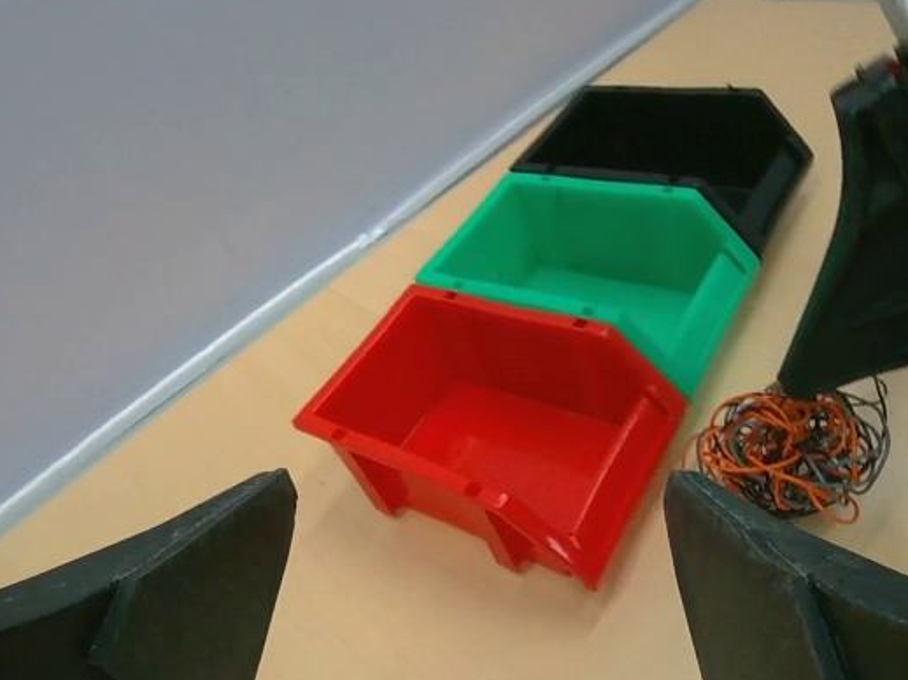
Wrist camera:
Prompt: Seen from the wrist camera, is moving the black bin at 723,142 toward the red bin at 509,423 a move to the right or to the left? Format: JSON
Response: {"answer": "left"}

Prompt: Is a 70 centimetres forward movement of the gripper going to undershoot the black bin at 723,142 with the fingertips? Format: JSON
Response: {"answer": false}

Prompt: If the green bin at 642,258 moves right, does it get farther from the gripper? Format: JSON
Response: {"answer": true}

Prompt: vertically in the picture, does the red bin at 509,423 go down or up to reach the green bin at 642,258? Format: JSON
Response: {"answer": "up"}

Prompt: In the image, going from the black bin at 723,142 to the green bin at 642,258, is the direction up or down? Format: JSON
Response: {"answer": "down"}

